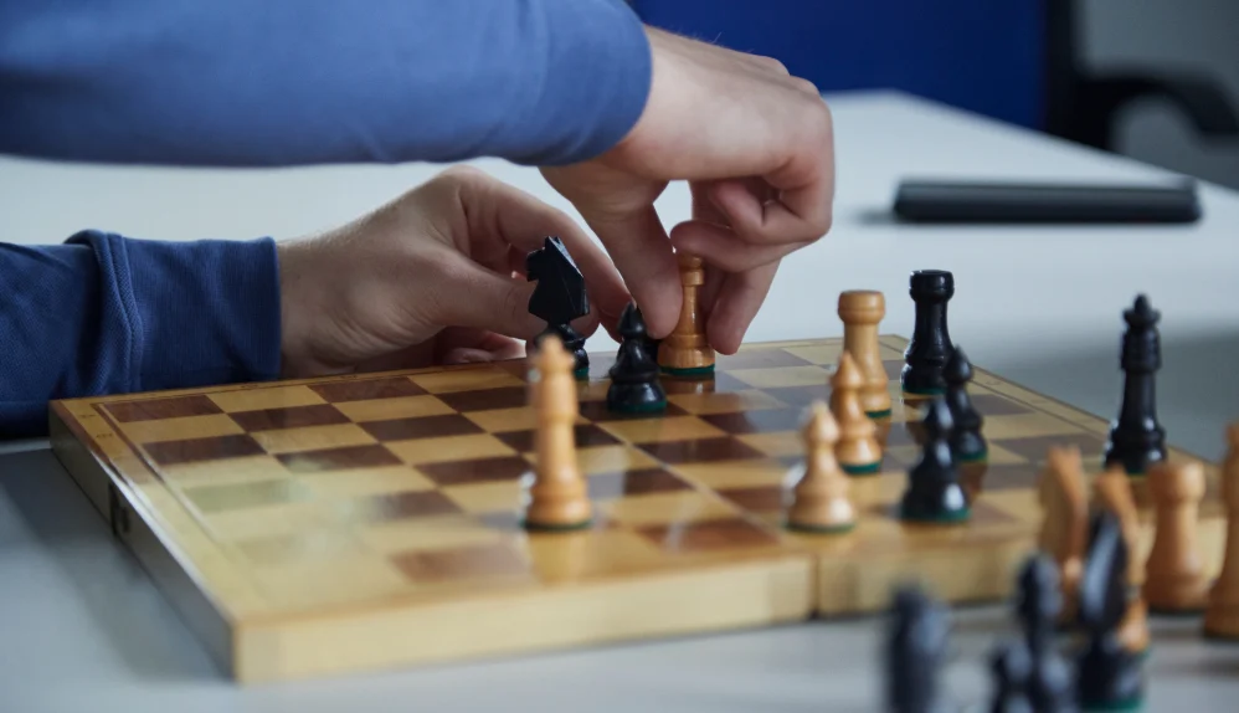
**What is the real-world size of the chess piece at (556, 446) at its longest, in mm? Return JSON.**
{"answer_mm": 77}

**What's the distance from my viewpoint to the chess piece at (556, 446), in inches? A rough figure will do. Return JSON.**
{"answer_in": 43}

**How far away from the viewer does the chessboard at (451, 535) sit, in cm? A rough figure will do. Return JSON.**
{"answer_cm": 106}

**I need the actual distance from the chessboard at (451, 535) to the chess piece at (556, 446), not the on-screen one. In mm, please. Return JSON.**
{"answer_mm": 60}

